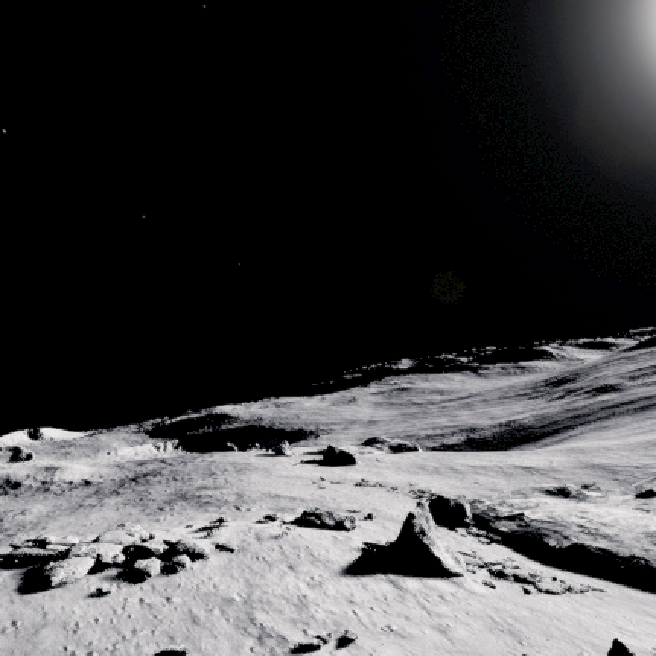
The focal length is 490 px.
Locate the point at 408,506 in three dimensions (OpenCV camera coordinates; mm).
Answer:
(7148, 15993, 40764)

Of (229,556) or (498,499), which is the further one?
(498,499)

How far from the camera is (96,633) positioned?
1408 cm

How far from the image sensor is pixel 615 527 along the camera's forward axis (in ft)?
97.2

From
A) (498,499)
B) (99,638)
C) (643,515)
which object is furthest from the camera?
(498,499)

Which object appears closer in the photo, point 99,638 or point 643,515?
point 99,638

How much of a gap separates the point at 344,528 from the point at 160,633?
1415 cm

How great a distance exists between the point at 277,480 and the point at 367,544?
29.2 metres

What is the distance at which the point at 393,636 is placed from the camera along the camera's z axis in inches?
591

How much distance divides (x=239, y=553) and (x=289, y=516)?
11.1m

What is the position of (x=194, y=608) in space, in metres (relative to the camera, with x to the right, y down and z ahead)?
(-4.41, 9.56, 16.03)

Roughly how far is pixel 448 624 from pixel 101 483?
65.8 m

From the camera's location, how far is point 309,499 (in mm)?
39896

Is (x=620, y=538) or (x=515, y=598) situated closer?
(x=515, y=598)

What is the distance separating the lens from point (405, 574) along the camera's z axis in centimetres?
2040

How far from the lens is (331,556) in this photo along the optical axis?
70.6ft

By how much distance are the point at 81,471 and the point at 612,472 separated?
80.0 metres

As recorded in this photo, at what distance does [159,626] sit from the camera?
580 inches

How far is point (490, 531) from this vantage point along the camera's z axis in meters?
32.5

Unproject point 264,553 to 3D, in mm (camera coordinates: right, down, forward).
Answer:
(-2766, 10292, 21259)

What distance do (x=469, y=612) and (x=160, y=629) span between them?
1082 centimetres

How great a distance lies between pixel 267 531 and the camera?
24.5 metres

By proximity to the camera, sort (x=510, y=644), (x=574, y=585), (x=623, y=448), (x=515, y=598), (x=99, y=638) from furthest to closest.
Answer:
(x=623, y=448), (x=574, y=585), (x=515, y=598), (x=510, y=644), (x=99, y=638)
